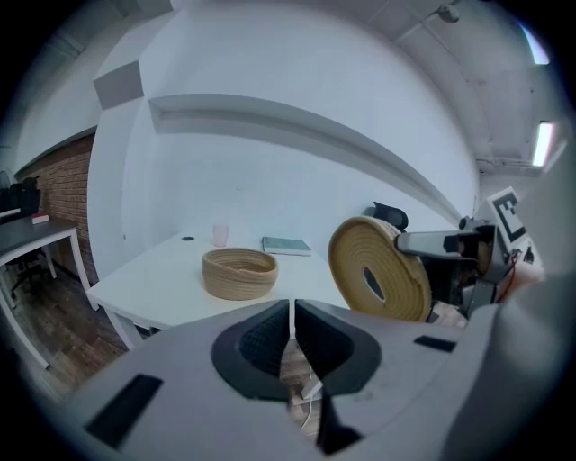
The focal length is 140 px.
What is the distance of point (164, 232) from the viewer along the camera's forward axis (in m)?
0.646

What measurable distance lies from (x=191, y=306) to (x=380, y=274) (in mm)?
386

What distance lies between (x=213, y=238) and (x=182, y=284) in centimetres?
31.2

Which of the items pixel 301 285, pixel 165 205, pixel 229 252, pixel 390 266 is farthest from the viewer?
pixel 165 205

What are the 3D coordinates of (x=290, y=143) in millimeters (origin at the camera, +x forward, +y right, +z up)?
(689, 6, 486)

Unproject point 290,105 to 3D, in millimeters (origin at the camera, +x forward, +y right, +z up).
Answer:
(502, 5, 579)

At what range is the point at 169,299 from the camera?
9.53 inches

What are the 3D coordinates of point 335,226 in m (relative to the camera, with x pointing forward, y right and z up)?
(0.868, 0.303, 0.023)

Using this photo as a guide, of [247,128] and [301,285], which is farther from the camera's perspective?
[247,128]

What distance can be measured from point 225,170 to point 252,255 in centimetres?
51.8

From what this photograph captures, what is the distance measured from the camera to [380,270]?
177mm

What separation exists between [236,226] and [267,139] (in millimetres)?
517

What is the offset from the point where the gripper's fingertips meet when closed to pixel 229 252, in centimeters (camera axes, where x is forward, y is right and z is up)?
(27.4, -18.5, -1.4)

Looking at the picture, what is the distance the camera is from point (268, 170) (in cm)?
70.3

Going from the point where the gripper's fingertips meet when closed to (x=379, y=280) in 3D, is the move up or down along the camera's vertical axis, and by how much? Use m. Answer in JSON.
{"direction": "down", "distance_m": 0.025}

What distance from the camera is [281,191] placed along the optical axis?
74.5 cm

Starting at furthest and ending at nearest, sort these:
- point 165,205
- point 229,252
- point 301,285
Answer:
1. point 165,205
2. point 301,285
3. point 229,252

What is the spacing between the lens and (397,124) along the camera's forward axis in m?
0.629

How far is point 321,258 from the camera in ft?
2.256

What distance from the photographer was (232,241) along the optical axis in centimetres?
70.6

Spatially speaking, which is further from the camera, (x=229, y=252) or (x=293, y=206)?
(x=293, y=206)

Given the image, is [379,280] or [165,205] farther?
[165,205]

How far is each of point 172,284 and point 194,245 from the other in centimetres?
29.9

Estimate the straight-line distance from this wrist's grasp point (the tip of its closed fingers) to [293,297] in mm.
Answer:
294

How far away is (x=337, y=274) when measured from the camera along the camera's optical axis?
0.831ft

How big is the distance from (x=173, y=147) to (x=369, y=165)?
1.239 m

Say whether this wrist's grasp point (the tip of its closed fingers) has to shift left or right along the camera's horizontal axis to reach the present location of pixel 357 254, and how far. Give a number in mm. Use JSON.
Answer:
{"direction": "right", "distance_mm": 107}
